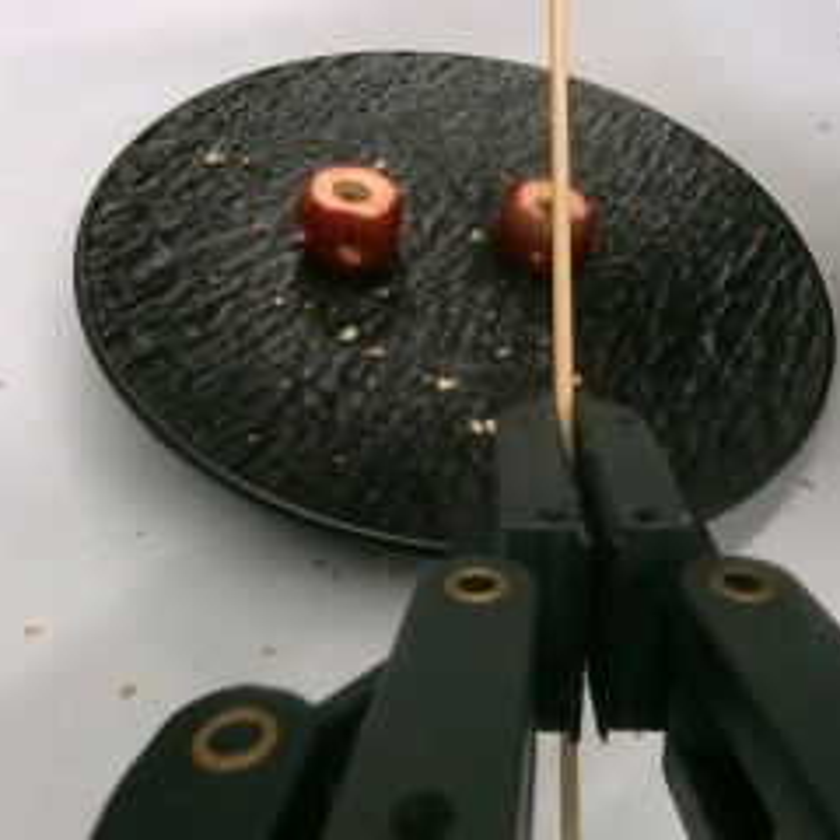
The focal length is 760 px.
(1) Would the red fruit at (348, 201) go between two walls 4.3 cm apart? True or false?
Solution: true
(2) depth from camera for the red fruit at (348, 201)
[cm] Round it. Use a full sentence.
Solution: From where the picture was taken, the red fruit at (348, 201) is about 22 cm away.
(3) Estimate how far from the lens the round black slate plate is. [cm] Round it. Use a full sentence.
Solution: The round black slate plate has a depth from the camera of 18 cm.
